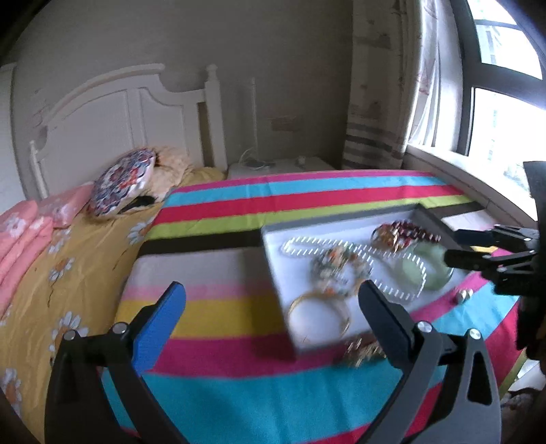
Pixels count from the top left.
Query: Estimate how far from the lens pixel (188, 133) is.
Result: 967 mm
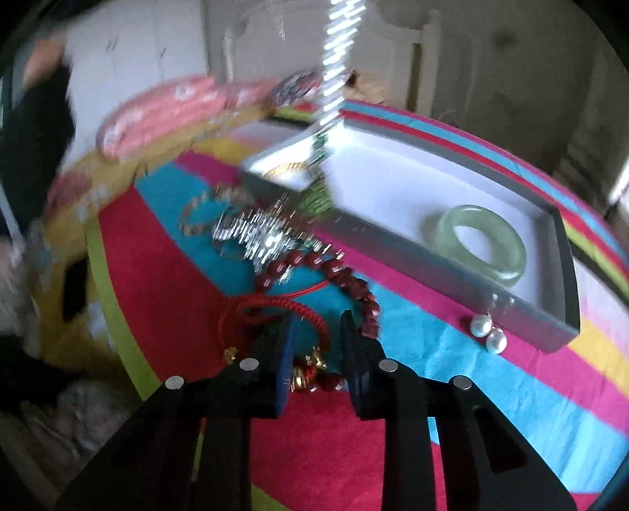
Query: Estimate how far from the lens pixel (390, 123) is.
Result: 369 mm
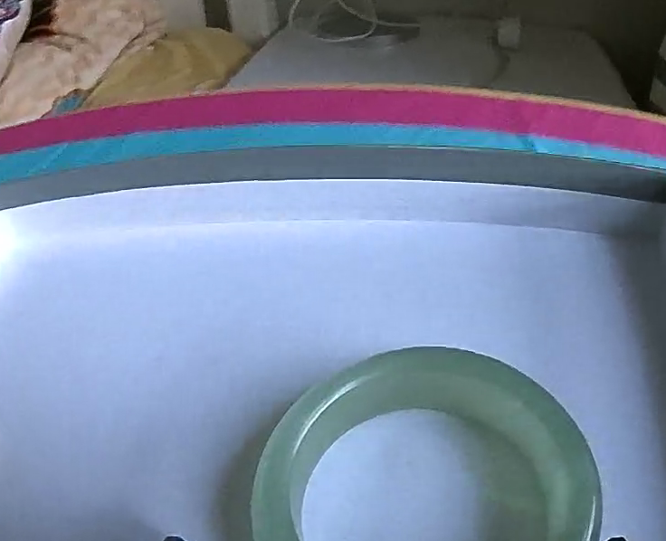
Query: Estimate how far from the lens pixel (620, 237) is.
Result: 185 mm
